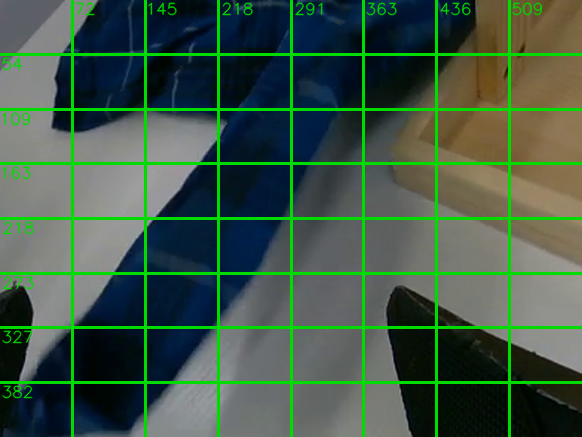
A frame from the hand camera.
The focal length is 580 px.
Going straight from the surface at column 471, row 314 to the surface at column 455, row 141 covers 13.7 cm.
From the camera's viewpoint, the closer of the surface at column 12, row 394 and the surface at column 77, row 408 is the surface at column 12, row 394.
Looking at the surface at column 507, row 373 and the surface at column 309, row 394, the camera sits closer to the surface at column 507, row 373.
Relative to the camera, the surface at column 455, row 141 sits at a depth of 46.2 cm.
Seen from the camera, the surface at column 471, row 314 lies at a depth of 40.1 cm.
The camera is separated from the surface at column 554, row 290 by 39.3 cm.
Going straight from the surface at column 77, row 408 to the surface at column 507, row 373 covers 20.5 cm.
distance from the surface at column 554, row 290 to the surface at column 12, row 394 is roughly 35.2 cm
